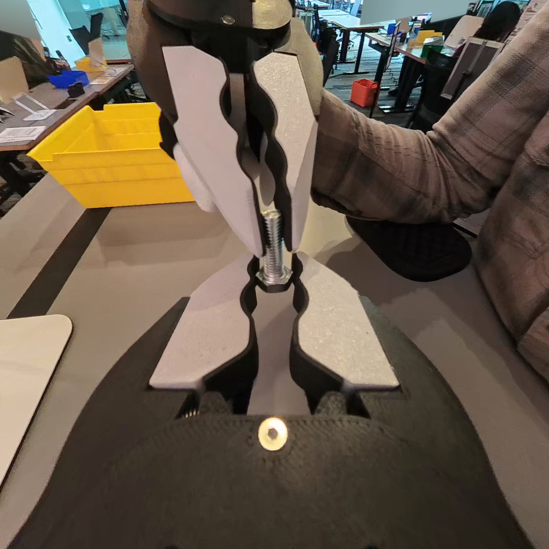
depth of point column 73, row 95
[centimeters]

About 212.7 cm

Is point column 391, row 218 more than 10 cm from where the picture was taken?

Yes

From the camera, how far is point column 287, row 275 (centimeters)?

About 10.8 cm

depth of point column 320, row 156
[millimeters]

About 244 mm

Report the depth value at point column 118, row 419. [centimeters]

About 5.5 cm

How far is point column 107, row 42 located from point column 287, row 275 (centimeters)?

About 616.2 cm

